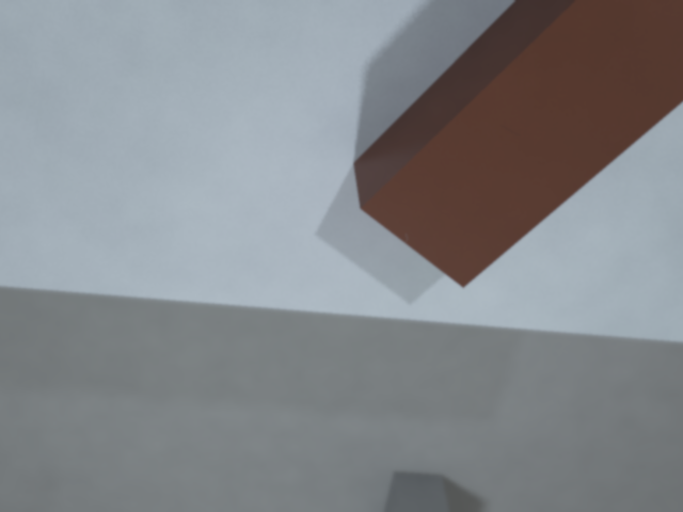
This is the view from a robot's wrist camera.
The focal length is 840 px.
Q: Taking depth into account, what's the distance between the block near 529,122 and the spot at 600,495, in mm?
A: 1672 mm
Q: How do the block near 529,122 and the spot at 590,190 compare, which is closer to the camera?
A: the block near 529,122
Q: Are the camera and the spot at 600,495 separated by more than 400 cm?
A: no
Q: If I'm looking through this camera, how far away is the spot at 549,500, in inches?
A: 69.0 in
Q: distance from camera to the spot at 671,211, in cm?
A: 29.3 cm
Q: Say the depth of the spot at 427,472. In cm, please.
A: 168.6 cm
